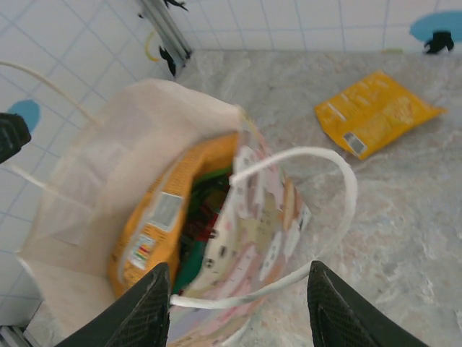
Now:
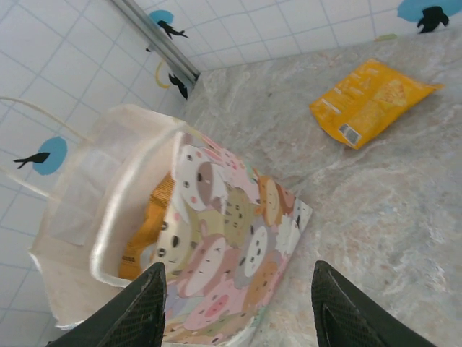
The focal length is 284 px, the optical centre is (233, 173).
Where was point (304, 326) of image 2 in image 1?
[296, 326]
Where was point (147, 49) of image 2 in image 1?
[140, 15]
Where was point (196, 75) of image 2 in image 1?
[188, 52]
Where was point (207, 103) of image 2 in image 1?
[201, 85]
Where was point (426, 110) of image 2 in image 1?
[428, 131]
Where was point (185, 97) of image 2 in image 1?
[173, 74]
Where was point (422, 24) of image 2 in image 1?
[429, 45]
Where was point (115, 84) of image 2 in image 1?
[101, 49]
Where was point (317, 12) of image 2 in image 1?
[332, 13]
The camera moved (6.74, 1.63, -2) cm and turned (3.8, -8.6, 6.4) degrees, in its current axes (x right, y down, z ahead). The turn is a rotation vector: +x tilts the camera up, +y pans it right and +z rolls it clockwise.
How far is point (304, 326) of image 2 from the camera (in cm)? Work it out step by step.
Match in image 1: (296, 326)
Lens distortion: small
With the camera's turn undone = (296, 326) rotated by (-3.8, 8.6, -6.4) degrees = (366, 349)
Shift in x = 366 - 304 = 62 px
Pixels from centre = 366 - 233 = 133 px
Depth = (focal length * move right - pixels from centre * move ahead) / shift = (284 * 6.74 - 133 * (-2)) / 62 = (1914.16 - (-266)) / 62 = 2180.16 / 62 = 35.2 cm
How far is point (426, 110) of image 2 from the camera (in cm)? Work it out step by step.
Match in image 1: (428, 131)
Lens distortion: small
With the camera's turn undone = (428, 131) rotated by (-3.8, 8.6, -6.4) degrees = (490, 120)
Shift in x = 490 - 426 = 64 px
Pixels from centre = 490 - 233 = 257 px
Depth = (focal length * move right - pixels from centre * move ahead) / shift = (284 * 6.74 - 257 * (-2)) / 64 = (1914.16 - (-514)) / 64 = 2428.16 / 64 = 37.9 cm
